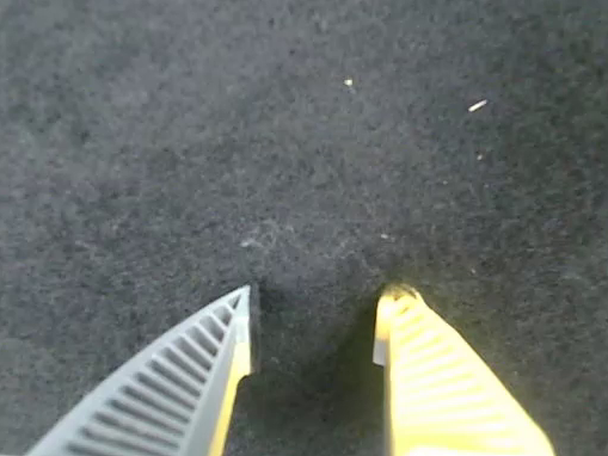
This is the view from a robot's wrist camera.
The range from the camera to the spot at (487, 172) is 10.6 centimeters.
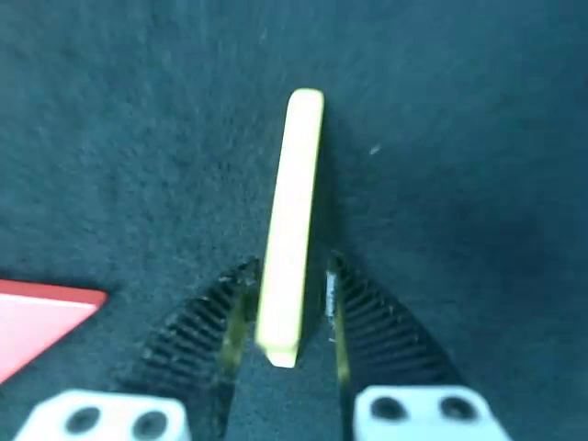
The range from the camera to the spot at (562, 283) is 13.7 centimeters.
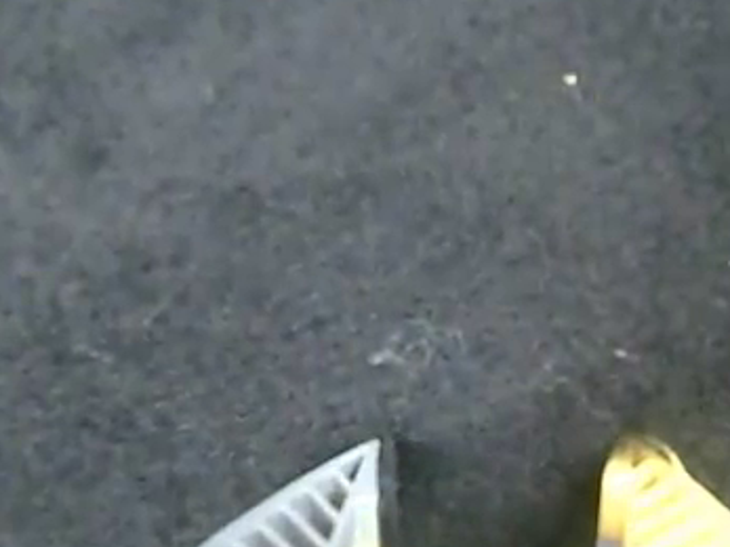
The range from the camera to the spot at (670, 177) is 10.0 centimeters.
